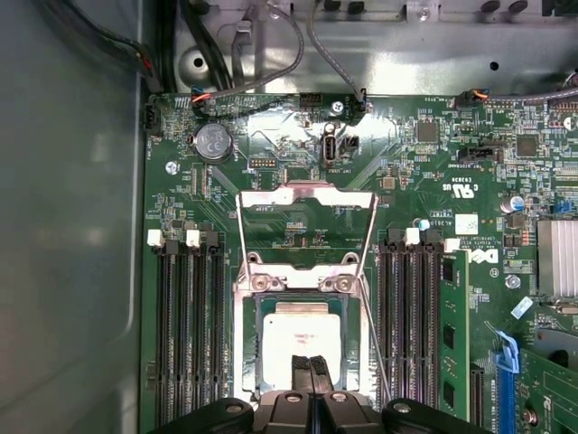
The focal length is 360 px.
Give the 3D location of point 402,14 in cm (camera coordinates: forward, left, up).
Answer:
(22.3, -7.1, 13.0)

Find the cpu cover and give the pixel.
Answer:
(307, 193)

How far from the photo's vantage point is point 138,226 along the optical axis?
201mm

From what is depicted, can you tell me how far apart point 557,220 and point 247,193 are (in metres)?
0.17

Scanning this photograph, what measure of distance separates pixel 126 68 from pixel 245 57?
7.2 cm

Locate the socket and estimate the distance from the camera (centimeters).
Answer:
(363, 336), 19.9 centimeters

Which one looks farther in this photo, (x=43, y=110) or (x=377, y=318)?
(x=377, y=318)

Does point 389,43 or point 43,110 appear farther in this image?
point 389,43

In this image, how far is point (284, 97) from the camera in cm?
20.7

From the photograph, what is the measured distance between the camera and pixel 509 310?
202mm

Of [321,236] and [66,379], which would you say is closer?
[66,379]

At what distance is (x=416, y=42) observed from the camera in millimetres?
222

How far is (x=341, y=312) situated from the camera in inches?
7.72

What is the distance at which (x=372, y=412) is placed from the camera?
10.4cm

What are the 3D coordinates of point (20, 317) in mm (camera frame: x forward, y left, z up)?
(114, 87, -31)

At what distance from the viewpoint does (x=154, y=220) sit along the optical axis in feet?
0.67

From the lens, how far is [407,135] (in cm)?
20.6

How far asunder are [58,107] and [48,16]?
0.03 metres

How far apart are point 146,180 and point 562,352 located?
0.23 m
